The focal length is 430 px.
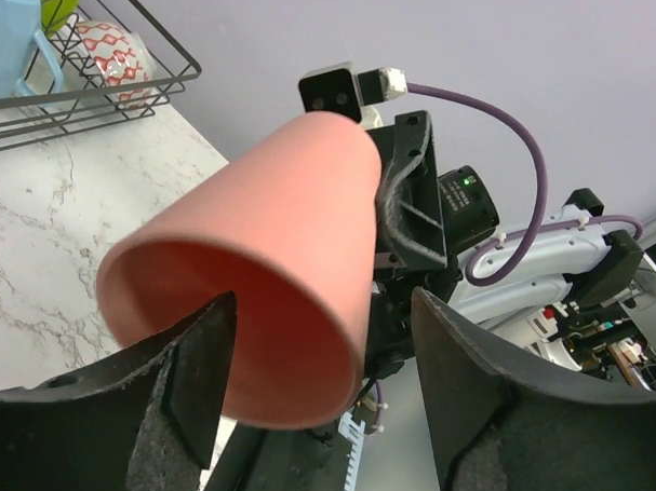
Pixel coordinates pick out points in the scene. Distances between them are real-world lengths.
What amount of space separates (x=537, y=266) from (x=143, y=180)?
48.0 centimetres

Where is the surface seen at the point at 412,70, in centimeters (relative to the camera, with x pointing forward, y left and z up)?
(67.3, -13.4, 27.8)

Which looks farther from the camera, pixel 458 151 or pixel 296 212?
pixel 458 151

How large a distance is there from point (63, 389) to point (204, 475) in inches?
13.88

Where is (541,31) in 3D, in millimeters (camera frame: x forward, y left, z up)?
(615, -312, 312)

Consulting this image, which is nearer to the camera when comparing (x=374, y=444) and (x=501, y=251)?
(x=501, y=251)

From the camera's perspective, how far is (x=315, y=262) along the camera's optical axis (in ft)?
0.374

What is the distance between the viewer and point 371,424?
57.4 cm

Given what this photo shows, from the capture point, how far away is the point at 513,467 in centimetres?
6.8

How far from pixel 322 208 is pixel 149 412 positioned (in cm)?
7.8

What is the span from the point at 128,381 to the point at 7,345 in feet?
1.086

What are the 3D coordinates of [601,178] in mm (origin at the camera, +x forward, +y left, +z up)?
(683, -444, 109)

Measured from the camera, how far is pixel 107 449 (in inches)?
2.51

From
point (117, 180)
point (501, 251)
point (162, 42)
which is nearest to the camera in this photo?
point (501, 251)

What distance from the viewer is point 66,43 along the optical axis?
495 mm

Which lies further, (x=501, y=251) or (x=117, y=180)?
(x=117, y=180)

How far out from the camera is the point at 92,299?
397 mm

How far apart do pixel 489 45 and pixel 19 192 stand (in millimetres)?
639

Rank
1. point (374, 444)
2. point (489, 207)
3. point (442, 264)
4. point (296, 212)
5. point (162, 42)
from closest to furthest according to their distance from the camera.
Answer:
1. point (296, 212)
2. point (442, 264)
3. point (489, 207)
4. point (374, 444)
5. point (162, 42)

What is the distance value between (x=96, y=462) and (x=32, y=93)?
51.2cm

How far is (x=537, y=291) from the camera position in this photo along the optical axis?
479 mm

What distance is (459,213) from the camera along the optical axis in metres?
0.326

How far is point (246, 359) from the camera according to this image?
0.158 m
